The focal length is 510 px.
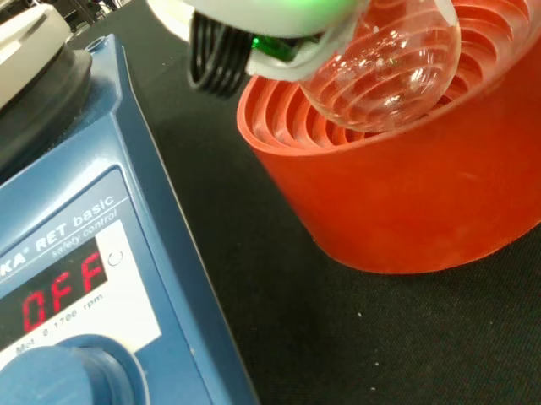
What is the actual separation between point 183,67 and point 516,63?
30.0 cm

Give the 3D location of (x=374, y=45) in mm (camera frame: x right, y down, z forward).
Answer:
(30, -46, 151)

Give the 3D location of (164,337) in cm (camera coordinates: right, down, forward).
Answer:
(-2.6, 3.3, 12.5)

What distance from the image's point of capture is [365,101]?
0.152 meters

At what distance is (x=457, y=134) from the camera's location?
0.121 metres

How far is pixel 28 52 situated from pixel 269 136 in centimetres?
10.8

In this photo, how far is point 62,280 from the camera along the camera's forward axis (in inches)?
5.72

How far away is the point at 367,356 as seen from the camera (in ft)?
0.457

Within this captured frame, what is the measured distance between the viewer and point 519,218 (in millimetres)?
140

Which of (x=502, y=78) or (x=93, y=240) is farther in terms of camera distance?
(x=93, y=240)

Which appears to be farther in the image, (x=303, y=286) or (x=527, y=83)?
(x=303, y=286)

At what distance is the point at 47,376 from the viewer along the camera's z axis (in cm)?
11.6

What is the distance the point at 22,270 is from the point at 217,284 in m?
0.065

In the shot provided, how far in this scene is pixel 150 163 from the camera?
179mm

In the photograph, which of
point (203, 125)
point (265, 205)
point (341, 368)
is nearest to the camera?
point (341, 368)

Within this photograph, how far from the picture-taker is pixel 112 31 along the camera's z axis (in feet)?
1.954

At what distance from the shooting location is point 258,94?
0.582ft

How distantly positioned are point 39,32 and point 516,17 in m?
0.174

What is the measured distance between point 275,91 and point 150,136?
0.190ft

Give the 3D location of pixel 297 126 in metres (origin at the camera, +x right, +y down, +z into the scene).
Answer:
(0.008, -0.025, 0.170)

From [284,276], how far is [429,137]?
0.249 feet

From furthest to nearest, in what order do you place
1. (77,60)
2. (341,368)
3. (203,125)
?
(203,125), (77,60), (341,368)

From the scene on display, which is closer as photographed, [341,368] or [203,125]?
[341,368]
